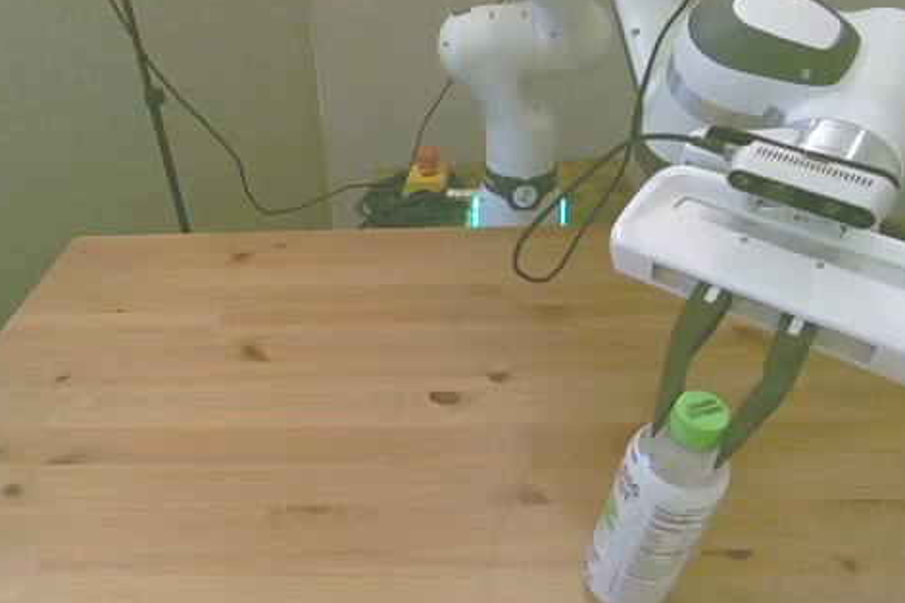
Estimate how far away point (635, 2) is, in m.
0.66
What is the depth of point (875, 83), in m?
0.48
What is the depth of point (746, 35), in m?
0.48
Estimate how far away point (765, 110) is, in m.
0.50
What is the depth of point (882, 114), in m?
0.47
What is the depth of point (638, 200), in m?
0.50
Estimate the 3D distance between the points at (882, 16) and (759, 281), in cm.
22.3
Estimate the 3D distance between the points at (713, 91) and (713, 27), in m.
0.04
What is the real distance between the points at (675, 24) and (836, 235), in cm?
28.2
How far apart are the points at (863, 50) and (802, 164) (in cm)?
10.5
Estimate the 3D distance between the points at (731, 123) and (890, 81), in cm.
9.5
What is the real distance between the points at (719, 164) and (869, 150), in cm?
8.4
